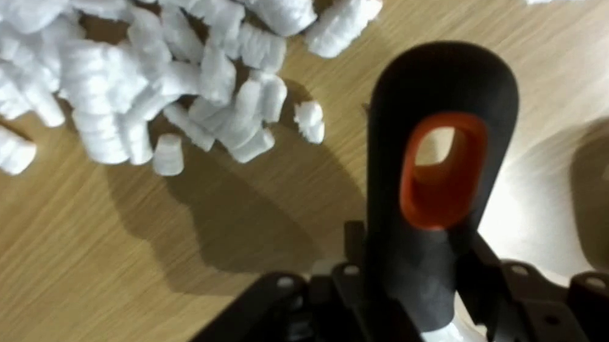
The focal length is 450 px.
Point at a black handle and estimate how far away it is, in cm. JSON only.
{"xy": [447, 77], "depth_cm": 10.1}
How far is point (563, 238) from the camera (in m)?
0.282
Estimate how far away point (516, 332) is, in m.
0.102
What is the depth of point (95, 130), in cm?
19.8
